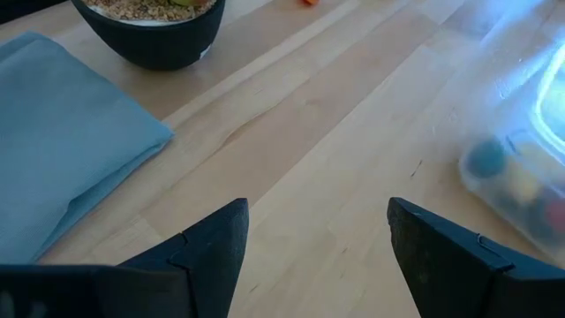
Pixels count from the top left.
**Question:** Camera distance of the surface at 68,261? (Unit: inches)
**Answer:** 7

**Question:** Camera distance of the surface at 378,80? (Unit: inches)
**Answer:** 11

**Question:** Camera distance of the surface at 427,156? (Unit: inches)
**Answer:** 10

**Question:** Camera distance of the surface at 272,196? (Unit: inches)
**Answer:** 8

